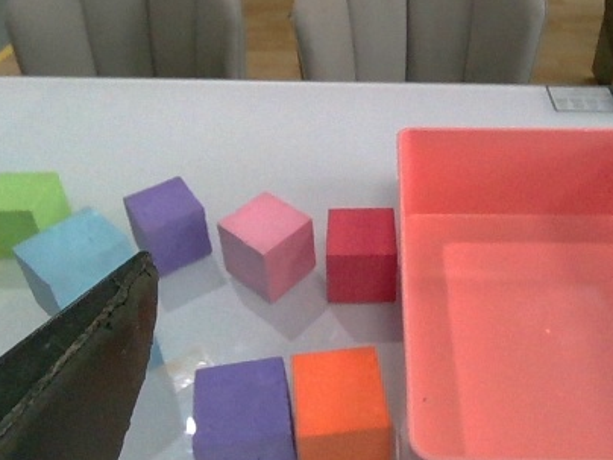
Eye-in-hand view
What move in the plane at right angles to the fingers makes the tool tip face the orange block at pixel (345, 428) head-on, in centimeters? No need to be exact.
left 2 / down 28
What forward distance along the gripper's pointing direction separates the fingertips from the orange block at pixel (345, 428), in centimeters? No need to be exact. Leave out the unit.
16
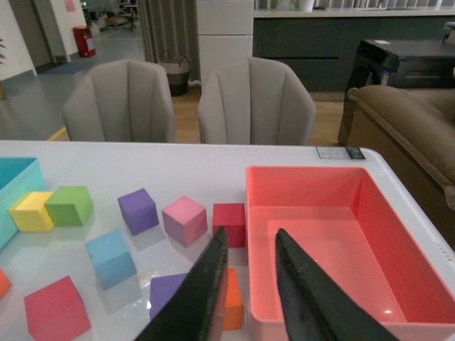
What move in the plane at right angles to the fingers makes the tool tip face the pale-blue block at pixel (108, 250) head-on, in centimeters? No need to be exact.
left 20 / down 27
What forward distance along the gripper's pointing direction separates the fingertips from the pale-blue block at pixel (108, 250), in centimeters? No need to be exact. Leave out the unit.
26
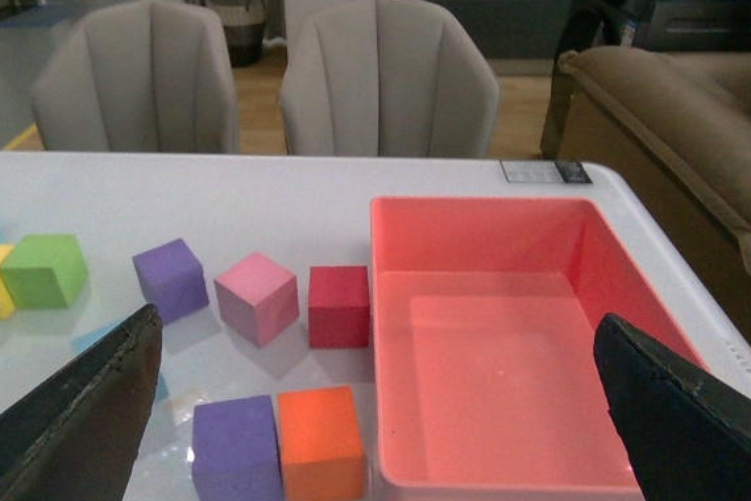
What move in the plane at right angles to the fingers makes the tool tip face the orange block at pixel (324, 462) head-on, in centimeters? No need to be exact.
left 2 / down 28
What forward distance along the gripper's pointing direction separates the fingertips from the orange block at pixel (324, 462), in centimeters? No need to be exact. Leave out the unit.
16
